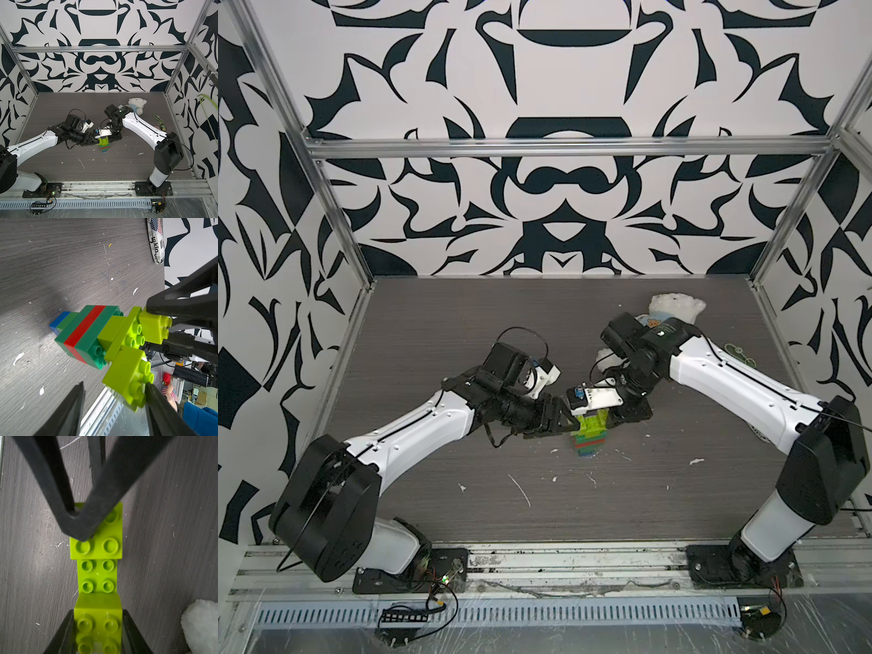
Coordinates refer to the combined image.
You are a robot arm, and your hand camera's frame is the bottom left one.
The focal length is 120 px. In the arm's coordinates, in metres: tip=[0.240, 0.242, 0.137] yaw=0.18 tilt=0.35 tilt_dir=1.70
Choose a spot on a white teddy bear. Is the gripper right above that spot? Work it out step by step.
White teddy bear: at (209, 624)
Where the gripper would land: (99, 566)
Error right in the picture ≈ 0.159 m
Error up in the picture ≈ -0.061 m
Picture right, in the arm's axes = (cos(yaw), sin(yaw)) = (cos(0.18), sin(0.18)) = (0.984, 0.179)
Picture up, in the arm's axes = (-sin(yaw), cos(yaw)) = (-0.179, 0.984)
Move = error right × picture right + error up × picture up = 0.159 × (0.984, 0.179) + (-0.061) × (-0.179, 0.984) = (0.167, -0.032) m
Target = tip + move = (0.240, 0.242) + (0.167, -0.032) = (0.407, 0.210) m
Length of the move = √(0.167² + (-0.032)²) = 0.170 m
Lined up (within 0.02 m)? 0.170 ≥ 0.02, so no
